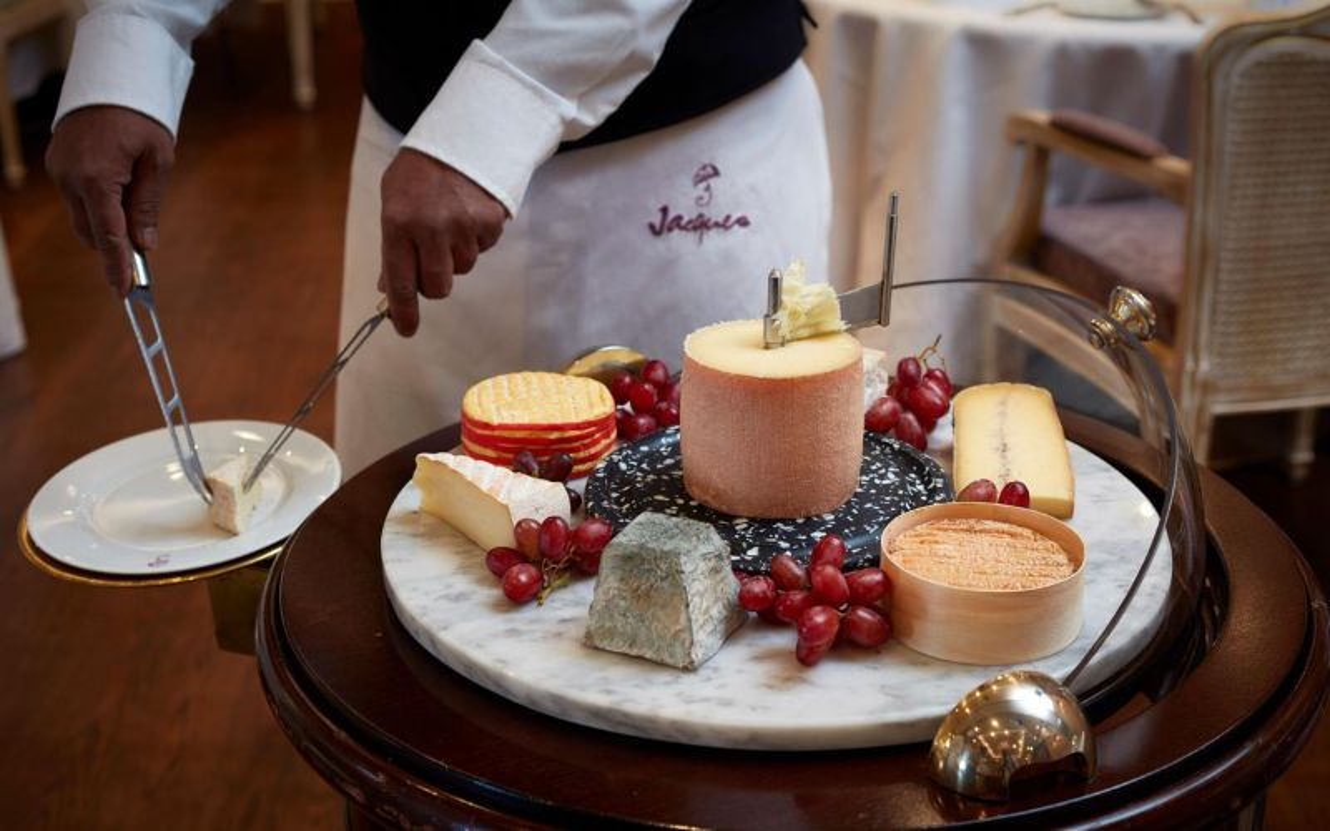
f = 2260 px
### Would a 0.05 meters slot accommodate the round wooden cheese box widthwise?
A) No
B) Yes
A)

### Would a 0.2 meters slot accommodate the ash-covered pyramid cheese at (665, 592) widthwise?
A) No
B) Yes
B)

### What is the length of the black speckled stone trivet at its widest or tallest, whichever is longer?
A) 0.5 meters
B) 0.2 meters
B)

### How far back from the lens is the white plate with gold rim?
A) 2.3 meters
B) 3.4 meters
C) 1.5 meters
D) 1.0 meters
C)

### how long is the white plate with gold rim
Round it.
0.2 meters

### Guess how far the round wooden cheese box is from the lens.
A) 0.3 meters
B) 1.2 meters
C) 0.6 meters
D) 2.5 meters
B)

